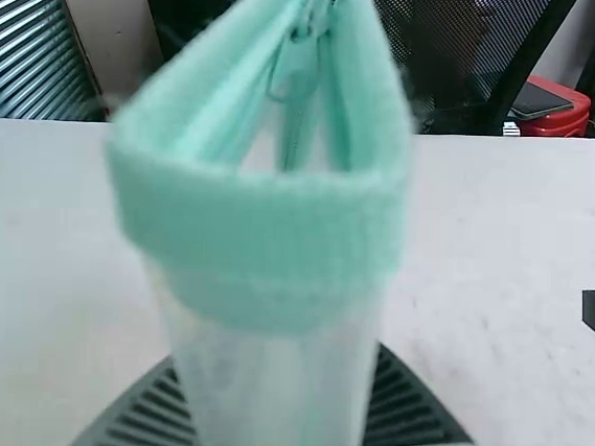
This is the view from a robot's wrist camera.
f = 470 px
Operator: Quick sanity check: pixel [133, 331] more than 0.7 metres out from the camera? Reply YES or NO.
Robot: NO
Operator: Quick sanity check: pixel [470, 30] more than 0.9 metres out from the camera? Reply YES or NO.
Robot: NO
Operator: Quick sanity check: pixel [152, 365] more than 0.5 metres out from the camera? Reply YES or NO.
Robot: NO
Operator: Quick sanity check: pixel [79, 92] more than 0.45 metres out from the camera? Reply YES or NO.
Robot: YES
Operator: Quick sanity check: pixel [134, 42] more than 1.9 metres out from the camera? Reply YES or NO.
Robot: NO
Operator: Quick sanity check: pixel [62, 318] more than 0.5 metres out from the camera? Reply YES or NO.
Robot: NO
